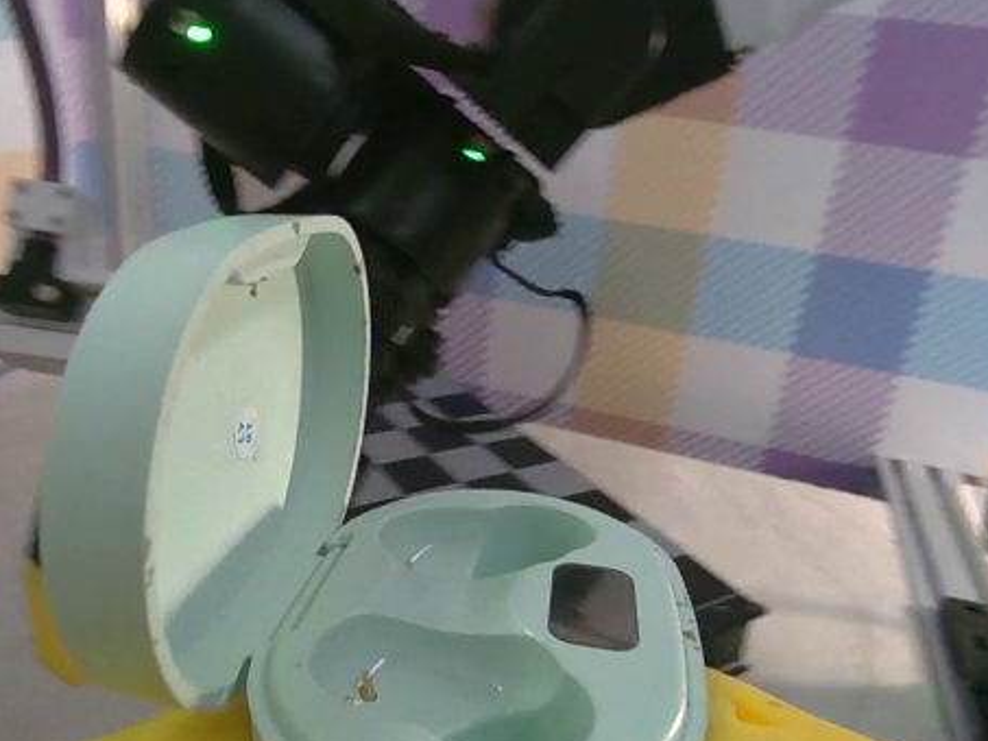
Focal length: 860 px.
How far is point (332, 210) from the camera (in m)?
0.267
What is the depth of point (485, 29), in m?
0.257
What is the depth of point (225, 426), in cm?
8.6
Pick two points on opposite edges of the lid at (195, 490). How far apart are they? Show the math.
True span ≈ 3.9 cm
Edges: (153, 697), (251, 217)
Span in pixels = √((251 − 153)² + (697 − 217)²) = 490 px
